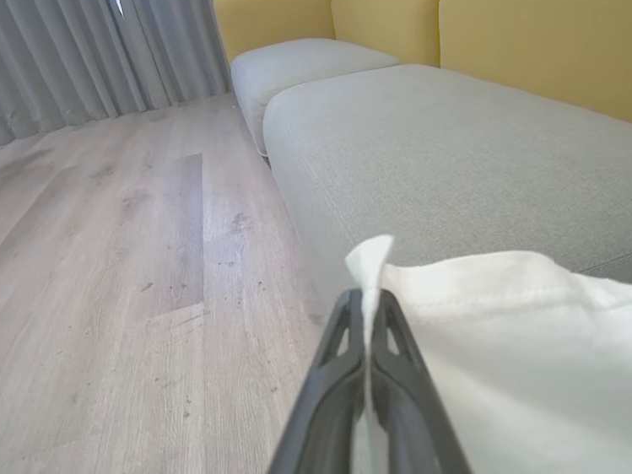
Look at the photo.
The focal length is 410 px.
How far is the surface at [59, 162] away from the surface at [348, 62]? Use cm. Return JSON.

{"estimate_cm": 174.3}

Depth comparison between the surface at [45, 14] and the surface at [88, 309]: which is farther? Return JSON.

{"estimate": "surface at [45, 14]"}

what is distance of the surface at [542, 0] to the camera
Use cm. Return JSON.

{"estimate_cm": 84.5}

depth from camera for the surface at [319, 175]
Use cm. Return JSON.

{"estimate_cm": 70.2}

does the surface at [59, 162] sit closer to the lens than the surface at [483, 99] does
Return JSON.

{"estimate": false}

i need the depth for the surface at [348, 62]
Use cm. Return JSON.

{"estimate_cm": 144.5}

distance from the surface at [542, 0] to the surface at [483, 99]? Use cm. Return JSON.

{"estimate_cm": 27.2}

